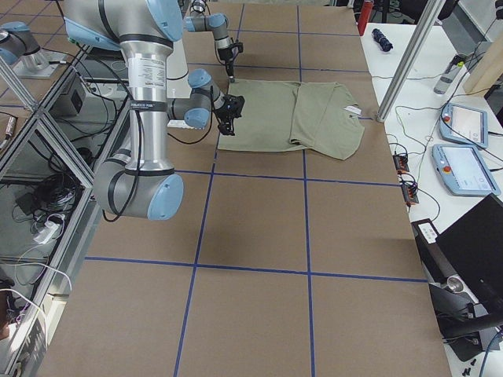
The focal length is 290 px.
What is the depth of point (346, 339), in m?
0.89
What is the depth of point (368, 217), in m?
1.13
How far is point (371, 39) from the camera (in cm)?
207.0
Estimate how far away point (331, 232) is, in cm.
109.6
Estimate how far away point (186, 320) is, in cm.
91.8
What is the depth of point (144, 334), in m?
0.90
